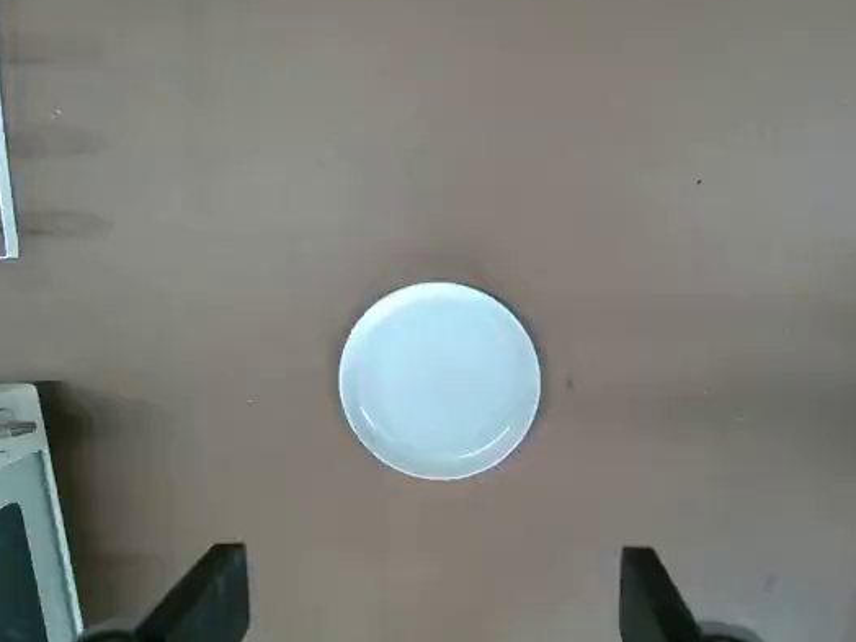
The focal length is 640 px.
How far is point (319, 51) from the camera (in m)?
0.56
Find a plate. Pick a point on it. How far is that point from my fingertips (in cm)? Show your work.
Where the fingertips would meet: pixel (438, 556), depth ≈ 15.6 cm
Plate: pixel (438, 370), depth ≈ 58.8 cm
Ahead = object depth - fingertip depth = 58.8 - 15.6 = 43.2 cm
Right of the fingertips ≈ -2.2 cm
Down from the fingertips ≈ -3.3 cm
Distance = √(ahead² + right² + down²) = √(43.2² + (-2.2)² + (-3.3)²) = 43.4 cm
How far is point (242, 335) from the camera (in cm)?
59.9
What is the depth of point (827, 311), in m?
0.58
